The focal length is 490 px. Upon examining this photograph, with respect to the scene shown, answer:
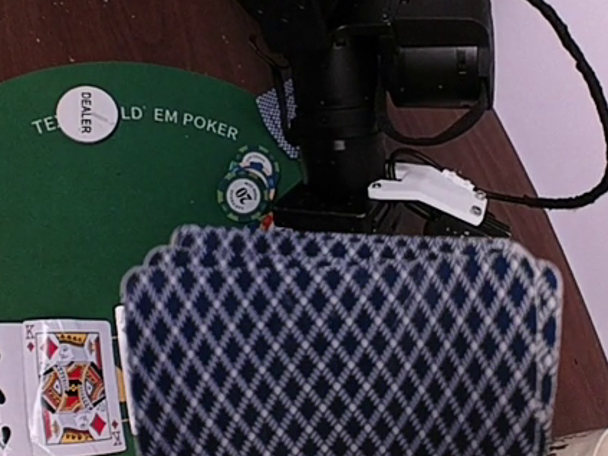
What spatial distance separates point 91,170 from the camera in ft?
1.057

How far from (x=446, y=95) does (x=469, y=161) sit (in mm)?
314

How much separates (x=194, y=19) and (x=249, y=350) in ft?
1.390

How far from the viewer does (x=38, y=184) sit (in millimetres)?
299

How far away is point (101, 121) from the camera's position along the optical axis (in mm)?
335

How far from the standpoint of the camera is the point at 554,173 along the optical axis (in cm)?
58.4

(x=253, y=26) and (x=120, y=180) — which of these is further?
(x=253, y=26)

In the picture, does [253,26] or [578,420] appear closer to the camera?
[253,26]

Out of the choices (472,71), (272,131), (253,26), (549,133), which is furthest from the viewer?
(549,133)

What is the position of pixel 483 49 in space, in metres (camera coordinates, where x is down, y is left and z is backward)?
(-0.094, -0.094, -0.233)

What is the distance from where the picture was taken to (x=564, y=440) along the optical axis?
335 millimetres

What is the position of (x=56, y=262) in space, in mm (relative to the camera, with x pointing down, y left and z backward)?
(24, 162, -291)

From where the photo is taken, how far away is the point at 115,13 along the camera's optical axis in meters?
0.372

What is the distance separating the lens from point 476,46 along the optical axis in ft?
0.764

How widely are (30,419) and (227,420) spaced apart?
264 millimetres

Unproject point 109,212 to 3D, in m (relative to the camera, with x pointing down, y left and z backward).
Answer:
(-0.010, 0.135, -0.321)

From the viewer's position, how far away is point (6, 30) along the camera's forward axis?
1.037ft

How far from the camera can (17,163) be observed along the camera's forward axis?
295mm

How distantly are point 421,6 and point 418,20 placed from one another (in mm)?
12

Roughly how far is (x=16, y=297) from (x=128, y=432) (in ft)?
0.362

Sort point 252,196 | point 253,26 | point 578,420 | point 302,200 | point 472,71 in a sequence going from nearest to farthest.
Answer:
point 472,71 → point 302,200 → point 252,196 → point 253,26 → point 578,420

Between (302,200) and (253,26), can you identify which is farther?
(253,26)

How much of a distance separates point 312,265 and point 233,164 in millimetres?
334
